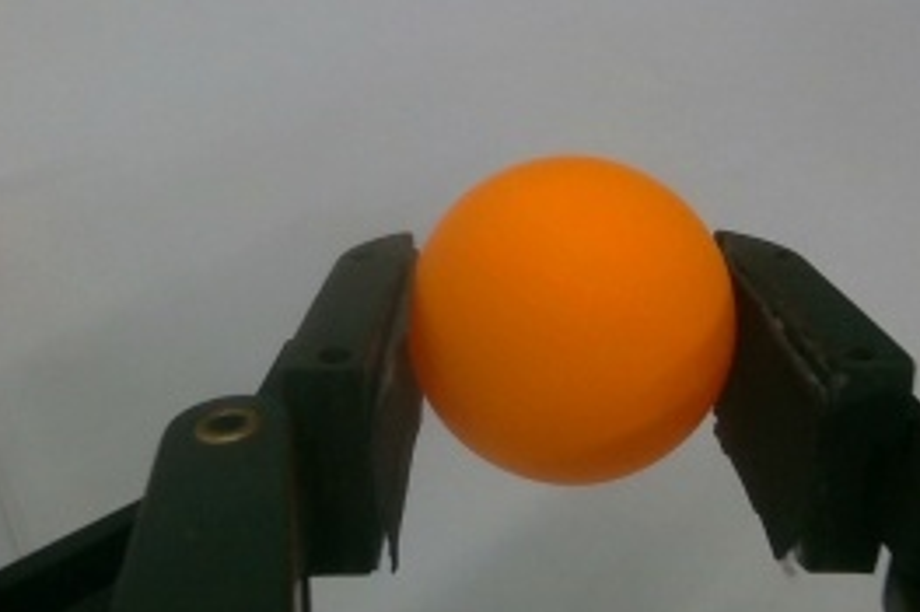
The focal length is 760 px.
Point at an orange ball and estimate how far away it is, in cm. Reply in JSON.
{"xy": [575, 306], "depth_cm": 6.9}
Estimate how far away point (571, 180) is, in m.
0.076
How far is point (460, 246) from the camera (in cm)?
7.6
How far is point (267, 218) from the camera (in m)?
0.236
